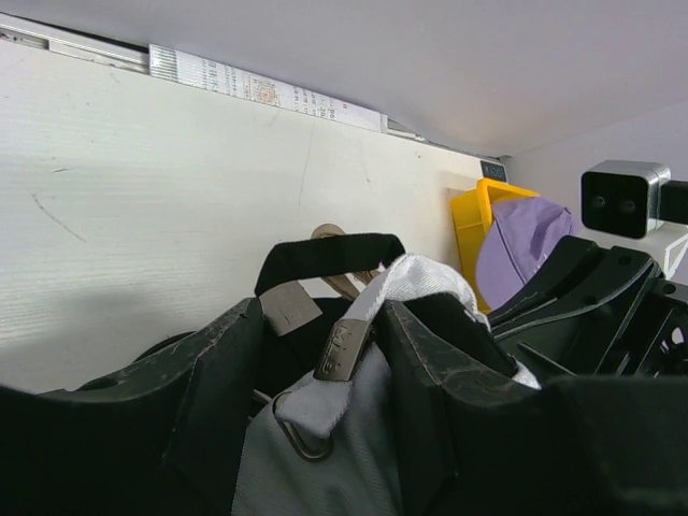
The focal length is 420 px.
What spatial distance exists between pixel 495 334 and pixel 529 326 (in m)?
0.021

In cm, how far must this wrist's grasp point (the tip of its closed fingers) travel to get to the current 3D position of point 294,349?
1.9

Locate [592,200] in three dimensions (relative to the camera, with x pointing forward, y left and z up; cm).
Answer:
(26.1, -16.0, 3.9)

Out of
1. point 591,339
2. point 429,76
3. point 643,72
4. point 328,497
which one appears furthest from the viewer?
point 643,72

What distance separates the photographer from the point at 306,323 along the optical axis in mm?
159

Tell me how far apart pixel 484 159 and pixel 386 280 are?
0.735 m

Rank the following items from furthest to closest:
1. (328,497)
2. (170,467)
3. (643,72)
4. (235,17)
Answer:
(643,72) → (235,17) → (328,497) → (170,467)

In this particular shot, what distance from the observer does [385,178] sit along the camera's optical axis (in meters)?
0.528

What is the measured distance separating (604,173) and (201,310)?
29.0 centimetres

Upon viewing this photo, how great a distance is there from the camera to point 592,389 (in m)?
0.034

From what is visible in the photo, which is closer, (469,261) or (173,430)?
(173,430)

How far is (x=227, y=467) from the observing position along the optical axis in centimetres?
10.7

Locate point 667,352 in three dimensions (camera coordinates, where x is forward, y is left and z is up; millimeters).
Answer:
(245, -195, -53)

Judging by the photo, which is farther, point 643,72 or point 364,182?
point 643,72

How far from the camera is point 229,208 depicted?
0.360m

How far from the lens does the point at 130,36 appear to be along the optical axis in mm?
332

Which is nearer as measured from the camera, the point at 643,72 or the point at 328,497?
the point at 328,497

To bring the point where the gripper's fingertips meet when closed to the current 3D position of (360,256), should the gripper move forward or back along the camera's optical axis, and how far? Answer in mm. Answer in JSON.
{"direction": "forward", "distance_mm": 23}

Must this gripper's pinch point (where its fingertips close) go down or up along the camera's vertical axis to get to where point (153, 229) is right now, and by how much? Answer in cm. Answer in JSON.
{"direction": "up", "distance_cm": 4.1}

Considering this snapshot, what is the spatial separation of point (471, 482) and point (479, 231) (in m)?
0.569

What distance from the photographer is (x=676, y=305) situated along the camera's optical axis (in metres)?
0.219

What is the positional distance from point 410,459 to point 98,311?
249 mm

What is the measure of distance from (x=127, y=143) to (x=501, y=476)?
32.9 centimetres

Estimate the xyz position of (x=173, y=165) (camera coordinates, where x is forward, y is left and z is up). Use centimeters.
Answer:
(33.0, 12.7, 7.6)

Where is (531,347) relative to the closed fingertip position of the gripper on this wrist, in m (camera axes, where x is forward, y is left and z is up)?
(0.070, -0.108, -0.028)

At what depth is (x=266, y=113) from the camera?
0.406m

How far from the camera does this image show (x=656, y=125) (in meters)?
0.711
